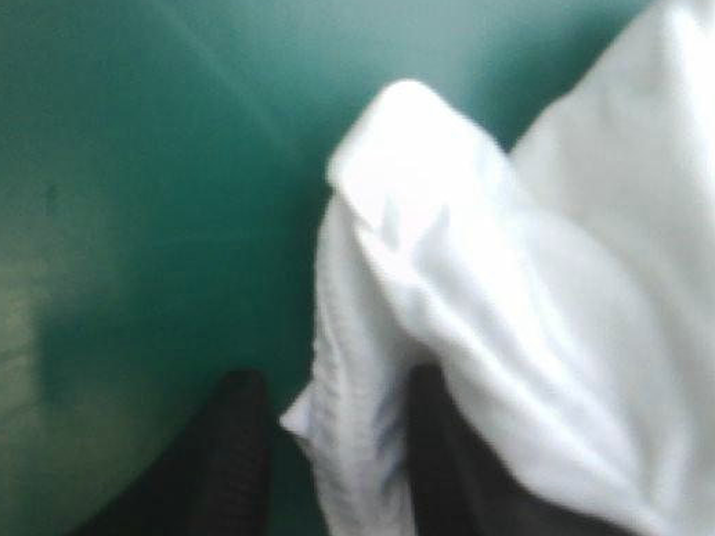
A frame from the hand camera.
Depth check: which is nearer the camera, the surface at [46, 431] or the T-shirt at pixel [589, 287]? The T-shirt at pixel [589, 287].
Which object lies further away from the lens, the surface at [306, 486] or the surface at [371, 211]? The surface at [306, 486].
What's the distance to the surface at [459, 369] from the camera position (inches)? About 3 inches.
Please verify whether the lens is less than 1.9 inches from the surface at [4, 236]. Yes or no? No.
